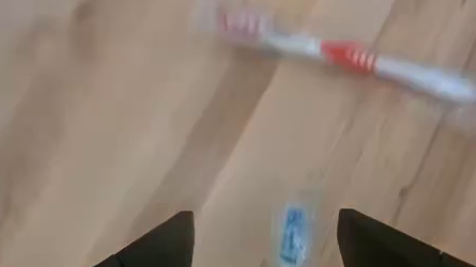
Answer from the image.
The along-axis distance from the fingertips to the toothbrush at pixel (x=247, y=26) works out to 127 mm.
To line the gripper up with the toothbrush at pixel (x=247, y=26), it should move 5 mm left and 59 mm up.
